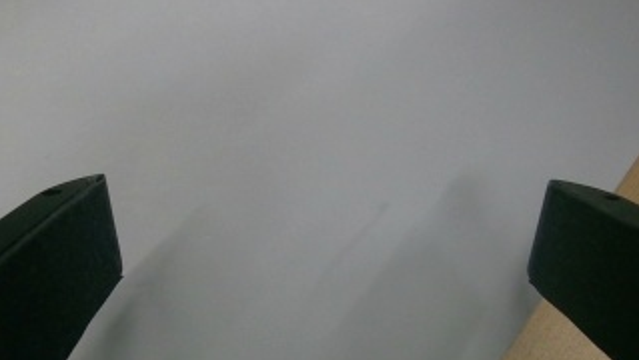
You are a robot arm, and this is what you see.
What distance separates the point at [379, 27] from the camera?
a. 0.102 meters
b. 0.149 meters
b. 0.149 meters
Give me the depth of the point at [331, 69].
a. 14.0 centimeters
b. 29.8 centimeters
a. 14.0 centimeters
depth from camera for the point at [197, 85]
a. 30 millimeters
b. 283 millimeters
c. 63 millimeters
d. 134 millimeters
d. 134 millimeters
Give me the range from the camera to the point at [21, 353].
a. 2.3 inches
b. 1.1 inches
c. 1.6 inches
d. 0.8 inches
a. 2.3 inches
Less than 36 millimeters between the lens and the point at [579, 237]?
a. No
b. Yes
a. No
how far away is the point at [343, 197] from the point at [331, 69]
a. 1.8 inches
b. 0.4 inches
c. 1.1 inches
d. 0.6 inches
a. 1.8 inches
